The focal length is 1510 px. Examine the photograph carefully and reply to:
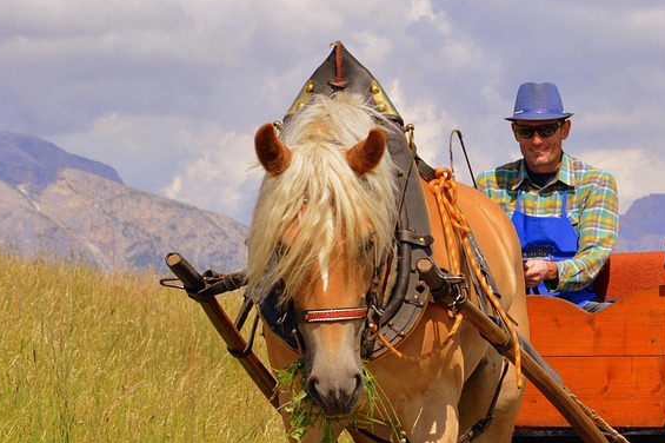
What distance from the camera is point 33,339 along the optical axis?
29.2 feet

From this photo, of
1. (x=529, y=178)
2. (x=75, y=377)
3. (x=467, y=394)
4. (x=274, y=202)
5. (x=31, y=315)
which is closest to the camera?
(x=274, y=202)

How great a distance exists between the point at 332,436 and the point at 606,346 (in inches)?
64.4

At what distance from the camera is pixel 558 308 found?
6.30m

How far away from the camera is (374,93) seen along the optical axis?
5.34 metres

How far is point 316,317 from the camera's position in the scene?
181 inches

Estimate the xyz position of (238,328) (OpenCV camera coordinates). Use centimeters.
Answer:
(-33, 37, 532)

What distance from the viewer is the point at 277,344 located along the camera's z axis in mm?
5155

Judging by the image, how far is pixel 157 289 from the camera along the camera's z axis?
12.8 meters

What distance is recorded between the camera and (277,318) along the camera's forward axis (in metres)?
4.82

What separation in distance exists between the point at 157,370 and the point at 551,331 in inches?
184

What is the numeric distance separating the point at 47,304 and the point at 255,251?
6.50m

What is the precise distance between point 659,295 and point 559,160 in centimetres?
110

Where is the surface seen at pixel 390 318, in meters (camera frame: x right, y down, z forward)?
(0.18, 0.31, 4.83)

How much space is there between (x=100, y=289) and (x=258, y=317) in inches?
297

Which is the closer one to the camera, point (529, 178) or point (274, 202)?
point (274, 202)

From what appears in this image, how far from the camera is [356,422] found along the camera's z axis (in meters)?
5.31

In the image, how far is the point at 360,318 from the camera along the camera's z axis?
15.3 feet

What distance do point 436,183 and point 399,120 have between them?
32 centimetres

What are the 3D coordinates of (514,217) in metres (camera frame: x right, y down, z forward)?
(0.82, -0.02, 6.81)

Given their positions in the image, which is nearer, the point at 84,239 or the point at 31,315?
the point at 31,315

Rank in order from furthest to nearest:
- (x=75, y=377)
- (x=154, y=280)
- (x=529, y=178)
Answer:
(x=154, y=280) → (x=75, y=377) → (x=529, y=178)
